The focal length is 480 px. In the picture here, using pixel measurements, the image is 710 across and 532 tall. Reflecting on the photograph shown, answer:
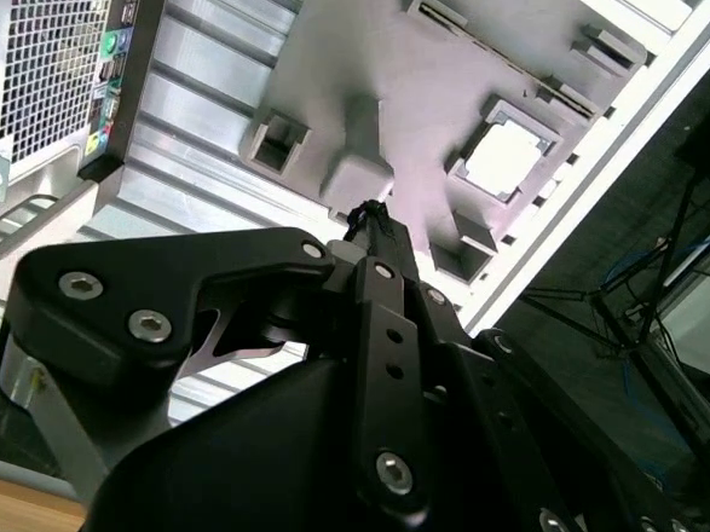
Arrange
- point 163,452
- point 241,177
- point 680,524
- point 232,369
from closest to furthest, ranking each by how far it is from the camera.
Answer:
point 163,452
point 680,524
point 241,177
point 232,369

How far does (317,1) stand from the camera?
310 mm

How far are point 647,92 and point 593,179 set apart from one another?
0.069m

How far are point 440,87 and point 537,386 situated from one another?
0.272 meters

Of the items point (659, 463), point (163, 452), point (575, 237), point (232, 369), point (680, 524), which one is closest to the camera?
point (163, 452)

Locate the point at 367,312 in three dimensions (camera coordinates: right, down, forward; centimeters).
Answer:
(0.2, 1.0, 10.0)

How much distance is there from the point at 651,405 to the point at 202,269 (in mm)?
1961

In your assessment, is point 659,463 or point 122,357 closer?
point 122,357

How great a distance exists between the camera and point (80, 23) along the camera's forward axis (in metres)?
0.246

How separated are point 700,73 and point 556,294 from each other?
112.5 cm

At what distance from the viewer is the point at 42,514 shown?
0.829 meters

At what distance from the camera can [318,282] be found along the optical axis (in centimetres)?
11.7

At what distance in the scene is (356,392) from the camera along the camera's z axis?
7.8 cm

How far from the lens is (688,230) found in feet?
4.286

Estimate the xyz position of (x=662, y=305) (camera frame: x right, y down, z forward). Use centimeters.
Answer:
(83.7, 10.7, 130.9)

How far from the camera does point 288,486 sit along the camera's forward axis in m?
0.064

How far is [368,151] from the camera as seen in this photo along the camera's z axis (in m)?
0.233

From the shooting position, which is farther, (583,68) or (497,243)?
(497,243)

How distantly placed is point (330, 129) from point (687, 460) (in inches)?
84.02

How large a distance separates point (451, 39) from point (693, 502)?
238.4 centimetres

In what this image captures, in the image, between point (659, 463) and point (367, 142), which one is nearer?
point (367, 142)

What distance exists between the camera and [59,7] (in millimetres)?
223

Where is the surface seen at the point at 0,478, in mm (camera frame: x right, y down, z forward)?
(-629, 377, 828)
